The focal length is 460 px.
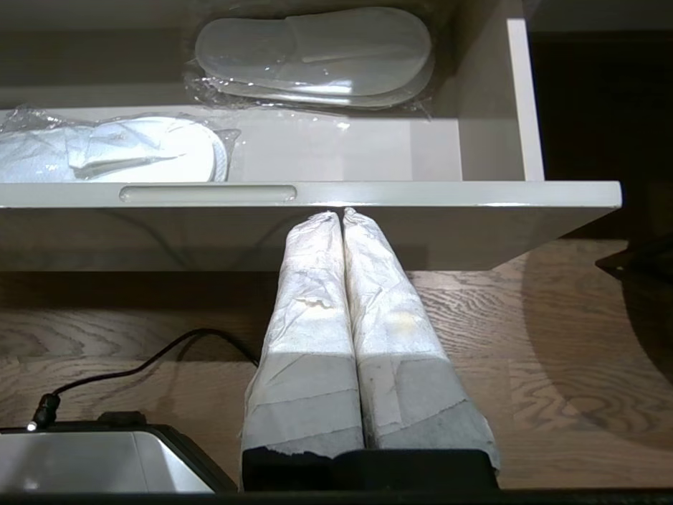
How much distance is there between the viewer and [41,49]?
55.3 cm

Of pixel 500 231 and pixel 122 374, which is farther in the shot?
pixel 122 374

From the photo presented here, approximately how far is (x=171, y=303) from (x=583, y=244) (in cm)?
80.9

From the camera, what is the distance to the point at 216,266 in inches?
18.56

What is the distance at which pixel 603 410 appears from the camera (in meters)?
0.870

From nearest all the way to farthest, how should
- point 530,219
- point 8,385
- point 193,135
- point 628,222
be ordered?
1. point 530,219
2. point 193,135
3. point 8,385
4. point 628,222

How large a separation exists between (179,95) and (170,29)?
0.304 ft

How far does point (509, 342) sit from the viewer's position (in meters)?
0.884

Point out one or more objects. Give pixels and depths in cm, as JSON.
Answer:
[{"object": "wooden floor", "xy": [555, 398], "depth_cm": 86.7}]

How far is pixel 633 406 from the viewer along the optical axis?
2.883 feet

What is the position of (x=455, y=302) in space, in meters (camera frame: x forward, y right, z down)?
(0.897, 0.223, 0.096)

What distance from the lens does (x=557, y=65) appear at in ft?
3.420

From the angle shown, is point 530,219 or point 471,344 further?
point 471,344

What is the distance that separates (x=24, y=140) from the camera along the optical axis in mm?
482

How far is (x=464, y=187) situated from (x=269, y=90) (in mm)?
301

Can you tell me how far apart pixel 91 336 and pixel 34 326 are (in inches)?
4.63

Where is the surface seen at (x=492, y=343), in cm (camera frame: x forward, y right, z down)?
(88.2, 28.7, 17.0)

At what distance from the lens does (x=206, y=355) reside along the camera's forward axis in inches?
33.50
